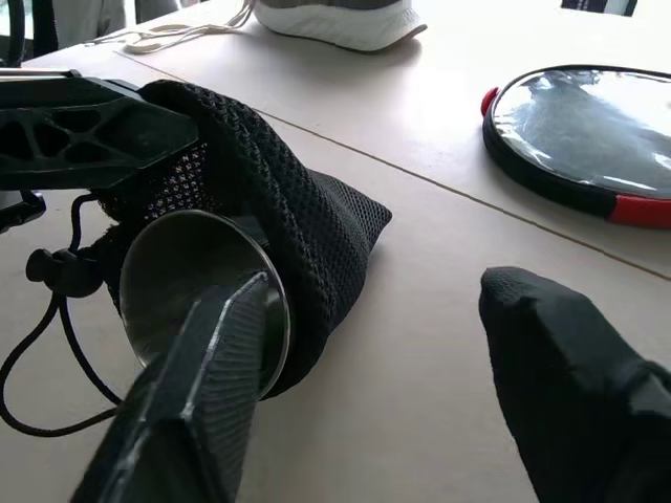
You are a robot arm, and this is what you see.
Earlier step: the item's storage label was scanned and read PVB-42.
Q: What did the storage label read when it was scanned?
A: It read PVB-42.
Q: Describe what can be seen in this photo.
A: A shiny metal cup sits partly inside a dark mesh pouch on a pale surface, with dark gripper parts close to the camera. A round case with a clear top is off to the right. Part of a shoe and some light-coloured cord are visible at the back.
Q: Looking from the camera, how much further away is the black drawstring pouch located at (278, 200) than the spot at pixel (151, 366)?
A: 5.5 cm
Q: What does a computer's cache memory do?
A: It keeps frequently used data close to the processor so it can be reached quickly.
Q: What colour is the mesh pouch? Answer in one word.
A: Black
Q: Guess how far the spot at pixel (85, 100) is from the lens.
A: 11.4 cm
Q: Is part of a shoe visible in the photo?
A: Yes, part of a shoe with a white sole is visible near the top.
